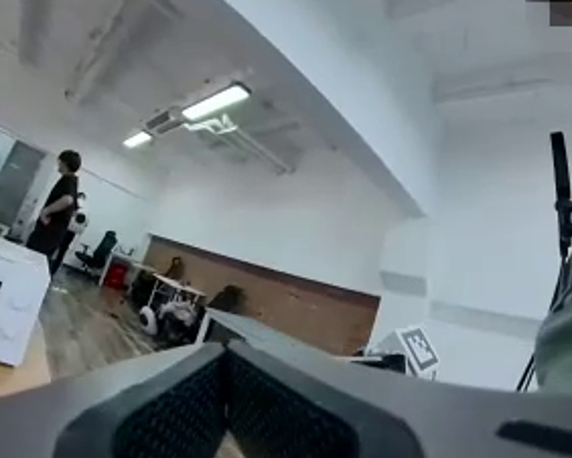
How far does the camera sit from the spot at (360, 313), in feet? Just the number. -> 10.0
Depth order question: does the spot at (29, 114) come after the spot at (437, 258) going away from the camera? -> yes
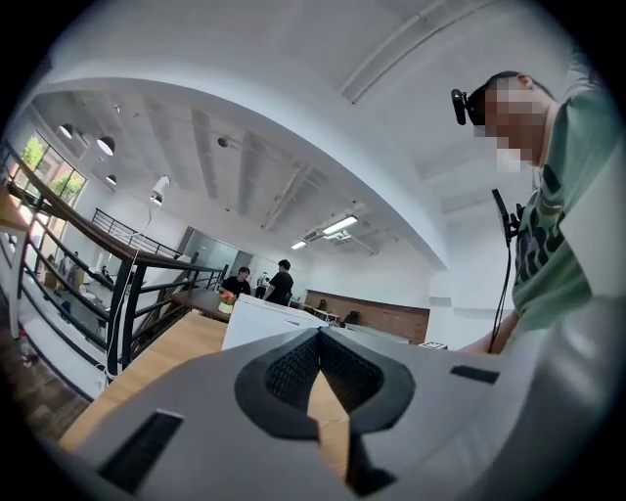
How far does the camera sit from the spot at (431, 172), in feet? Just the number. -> 5.8
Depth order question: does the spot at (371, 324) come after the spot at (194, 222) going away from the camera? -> no
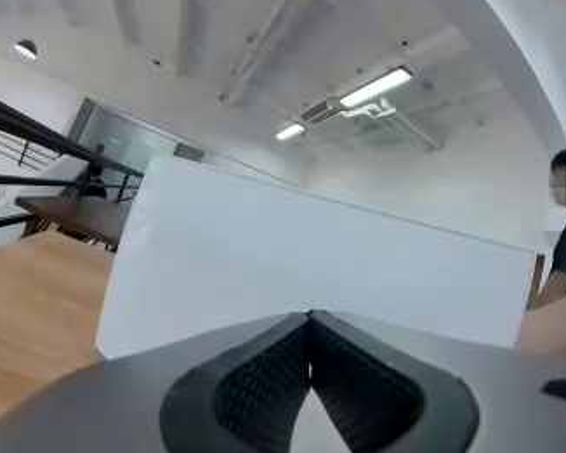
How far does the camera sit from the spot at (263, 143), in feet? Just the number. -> 19.8
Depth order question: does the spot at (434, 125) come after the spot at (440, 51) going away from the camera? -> yes
